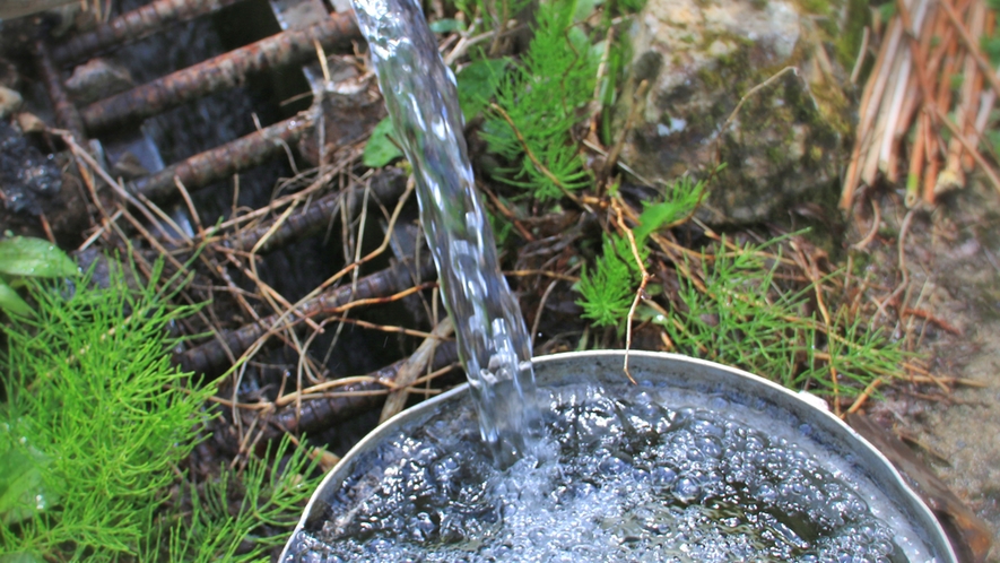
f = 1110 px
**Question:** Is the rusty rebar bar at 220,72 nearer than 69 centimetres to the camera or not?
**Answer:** no

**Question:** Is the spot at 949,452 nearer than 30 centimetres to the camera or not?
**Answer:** no

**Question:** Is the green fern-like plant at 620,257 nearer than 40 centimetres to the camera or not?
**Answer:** no

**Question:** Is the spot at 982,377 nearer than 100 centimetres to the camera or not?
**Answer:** yes

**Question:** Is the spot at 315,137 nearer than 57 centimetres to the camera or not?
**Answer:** no

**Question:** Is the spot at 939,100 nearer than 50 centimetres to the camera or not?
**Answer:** no

